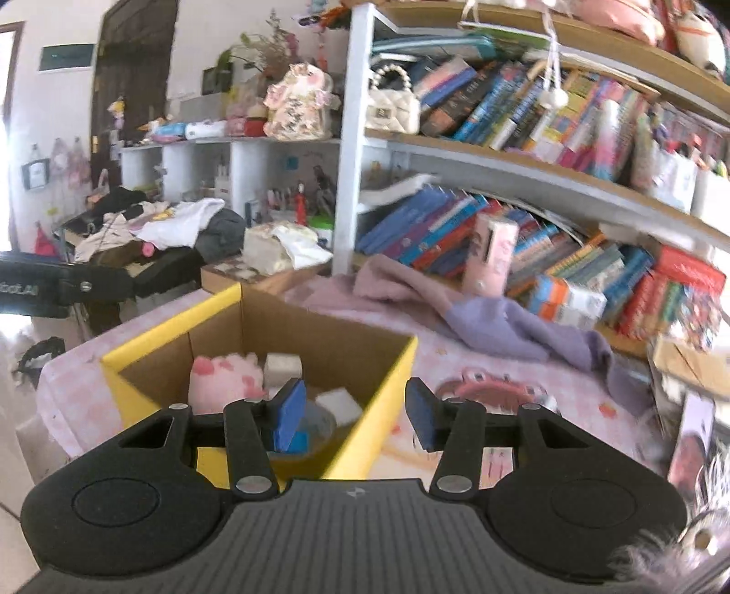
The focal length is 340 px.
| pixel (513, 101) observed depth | 520 mm |
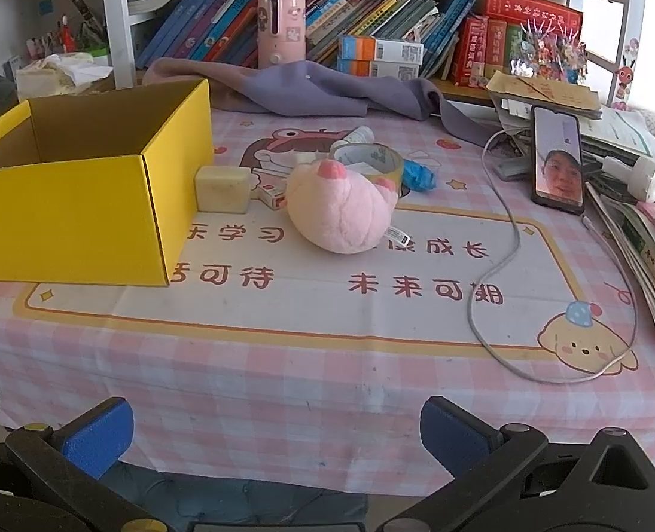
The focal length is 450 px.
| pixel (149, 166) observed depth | 291 mm |
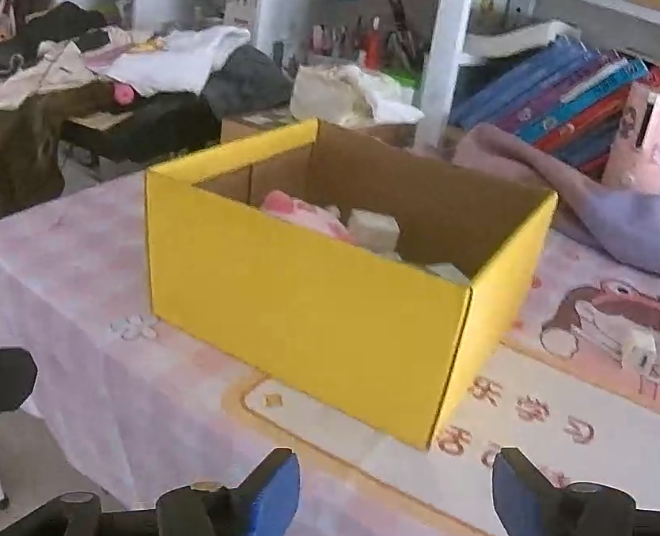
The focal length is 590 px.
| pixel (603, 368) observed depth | 448 mm |
